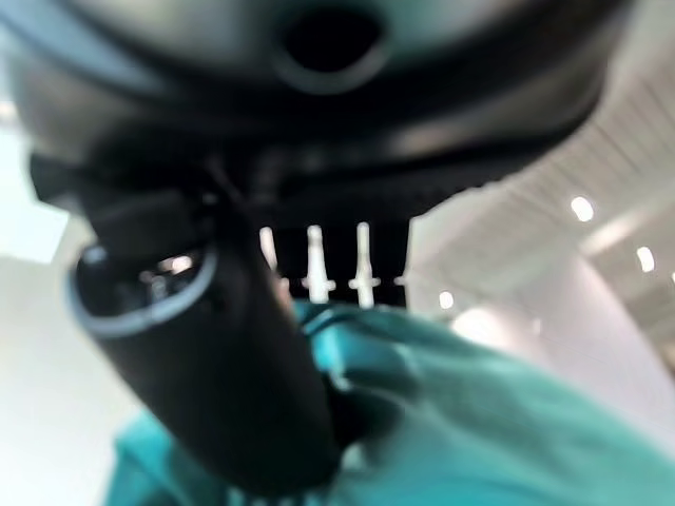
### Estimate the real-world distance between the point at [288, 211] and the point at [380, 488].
I get 69 millimeters.

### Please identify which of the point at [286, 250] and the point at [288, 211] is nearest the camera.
That's the point at [288, 211].

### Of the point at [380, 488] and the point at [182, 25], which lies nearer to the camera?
The nearer one is the point at [182, 25].

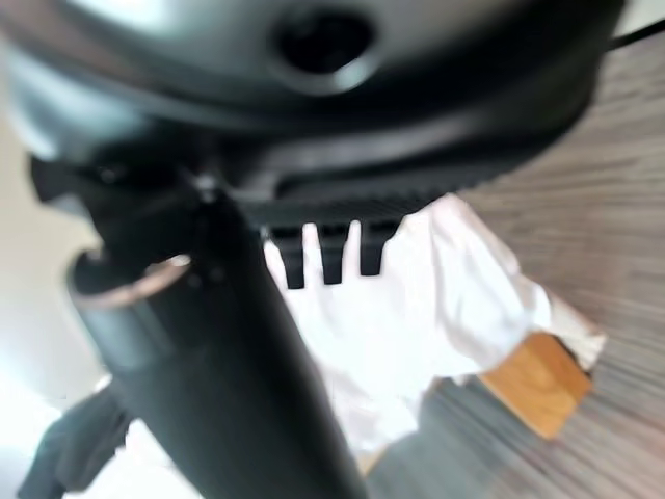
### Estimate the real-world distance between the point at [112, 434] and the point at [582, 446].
I get 786 millimeters.

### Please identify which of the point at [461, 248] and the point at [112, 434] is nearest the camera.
That's the point at [461, 248].

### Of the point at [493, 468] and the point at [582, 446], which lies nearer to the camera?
The nearer one is the point at [582, 446].

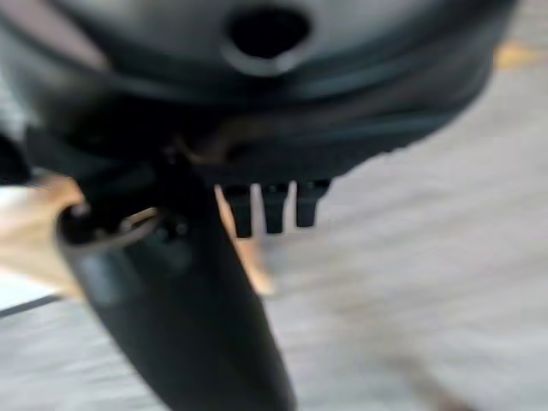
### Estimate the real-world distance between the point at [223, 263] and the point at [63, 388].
I get 1114 millimeters.

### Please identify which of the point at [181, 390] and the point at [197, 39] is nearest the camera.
That's the point at [197, 39].

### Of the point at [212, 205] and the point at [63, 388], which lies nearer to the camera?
The nearer one is the point at [212, 205].

